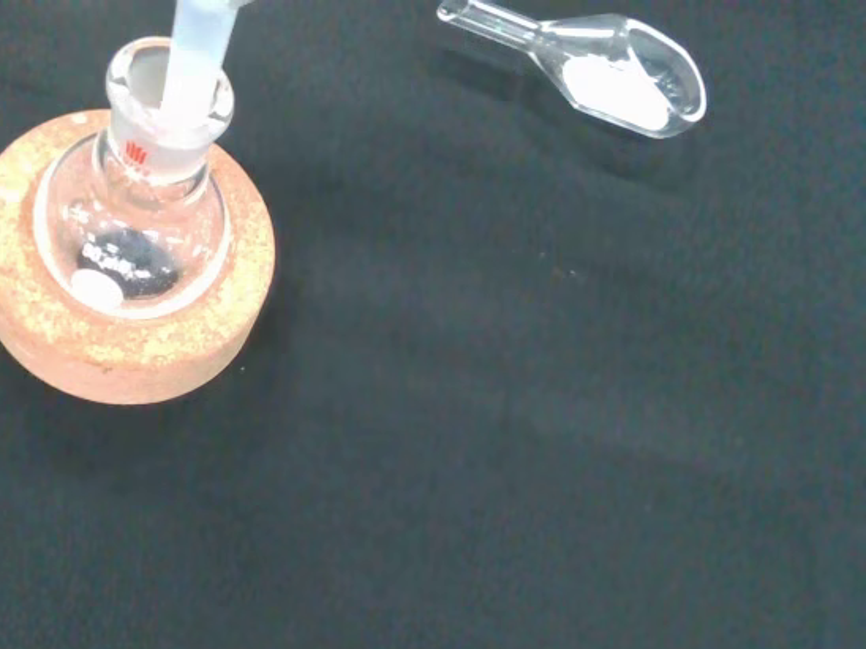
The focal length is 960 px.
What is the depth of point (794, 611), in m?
0.321
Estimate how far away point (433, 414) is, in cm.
30.4
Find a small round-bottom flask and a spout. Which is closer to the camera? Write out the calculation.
Small round-bottom flask: pixel (130, 212), depth: about 24.0 cm
Spout: pixel (498, 24), depth: about 35.5 cm
Compare the depths: 24.0 < 35.5
Answer: small round-bottom flask
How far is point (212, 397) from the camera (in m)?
0.283
